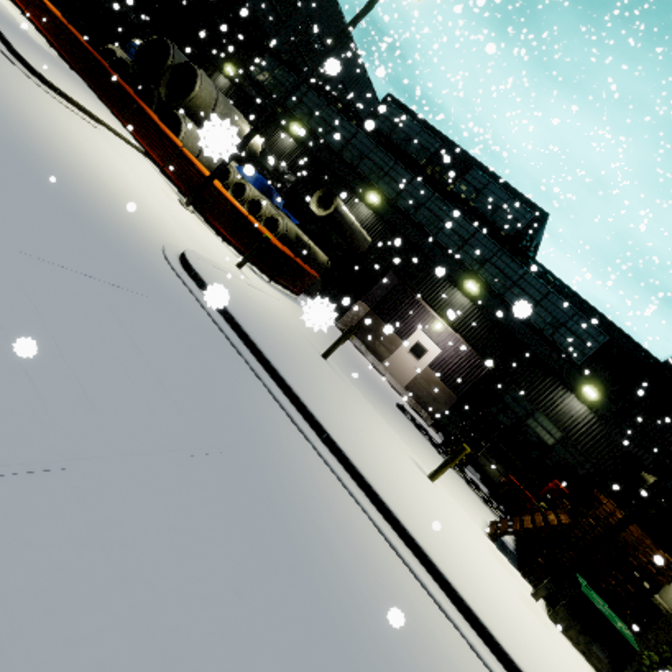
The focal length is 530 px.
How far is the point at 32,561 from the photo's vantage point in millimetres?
3086

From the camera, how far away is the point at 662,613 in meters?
18.1

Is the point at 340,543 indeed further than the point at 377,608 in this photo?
Yes

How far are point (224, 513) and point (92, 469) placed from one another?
1.53 metres

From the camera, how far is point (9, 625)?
271 cm

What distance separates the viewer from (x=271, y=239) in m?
17.0

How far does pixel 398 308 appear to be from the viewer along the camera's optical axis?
25.5m

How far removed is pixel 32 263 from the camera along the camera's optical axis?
5.78 metres

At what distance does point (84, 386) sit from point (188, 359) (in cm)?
257

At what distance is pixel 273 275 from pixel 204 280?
25.2 ft

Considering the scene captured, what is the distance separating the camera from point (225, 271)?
12.7 m

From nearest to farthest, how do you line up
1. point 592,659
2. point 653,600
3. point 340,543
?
point 340,543
point 592,659
point 653,600

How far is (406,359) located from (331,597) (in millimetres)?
19801

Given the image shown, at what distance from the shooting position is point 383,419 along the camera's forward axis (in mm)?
14313

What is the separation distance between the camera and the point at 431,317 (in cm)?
2501

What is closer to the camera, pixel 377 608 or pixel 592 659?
pixel 377 608

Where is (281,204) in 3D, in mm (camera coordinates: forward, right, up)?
(23606, -2551, 6062)

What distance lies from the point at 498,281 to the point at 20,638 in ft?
71.7

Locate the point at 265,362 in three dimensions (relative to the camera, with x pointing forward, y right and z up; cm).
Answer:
(975, -135, -46)

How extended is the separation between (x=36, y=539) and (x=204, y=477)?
87.9 inches

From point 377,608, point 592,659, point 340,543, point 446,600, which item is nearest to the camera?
point 377,608

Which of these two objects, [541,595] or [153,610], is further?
[541,595]

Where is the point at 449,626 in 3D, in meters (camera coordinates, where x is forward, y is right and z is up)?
(7.71, 1.53, -4.01)
